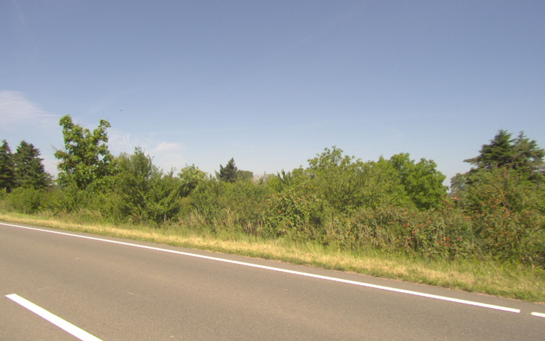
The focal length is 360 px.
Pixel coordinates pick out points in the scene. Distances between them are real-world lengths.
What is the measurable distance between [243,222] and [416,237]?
5.42m

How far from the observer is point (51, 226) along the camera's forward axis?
14733mm

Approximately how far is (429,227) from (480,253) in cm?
126

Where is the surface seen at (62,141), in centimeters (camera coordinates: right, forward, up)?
(-1240, 2061, 169)

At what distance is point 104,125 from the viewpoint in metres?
21.9

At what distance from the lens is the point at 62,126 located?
20.9 m

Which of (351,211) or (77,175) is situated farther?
(77,175)

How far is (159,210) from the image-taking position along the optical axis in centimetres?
1416

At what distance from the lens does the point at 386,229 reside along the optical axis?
940 cm

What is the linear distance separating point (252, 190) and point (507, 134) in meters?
35.3

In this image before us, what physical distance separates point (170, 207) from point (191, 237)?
2955mm

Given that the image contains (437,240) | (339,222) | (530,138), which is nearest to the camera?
(437,240)

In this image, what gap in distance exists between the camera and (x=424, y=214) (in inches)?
403

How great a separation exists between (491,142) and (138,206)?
126 feet

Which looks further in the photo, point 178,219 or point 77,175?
point 77,175

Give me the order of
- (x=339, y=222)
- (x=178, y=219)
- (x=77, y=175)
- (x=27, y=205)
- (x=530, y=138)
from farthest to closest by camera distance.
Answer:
1. (x=530, y=138)
2. (x=27, y=205)
3. (x=77, y=175)
4. (x=178, y=219)
5. (x=339, y=222)

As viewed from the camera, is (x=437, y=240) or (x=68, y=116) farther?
(x=68, y=116)

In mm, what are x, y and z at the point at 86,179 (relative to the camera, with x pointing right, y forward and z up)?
(-10927, 20610, -499)

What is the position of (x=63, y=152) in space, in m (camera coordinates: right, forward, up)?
(-12.87, 21.52, 1.06)

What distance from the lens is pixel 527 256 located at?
842 centimetres

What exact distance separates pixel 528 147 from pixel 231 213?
37.7m

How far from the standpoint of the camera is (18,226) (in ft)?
47.6

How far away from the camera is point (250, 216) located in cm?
1207
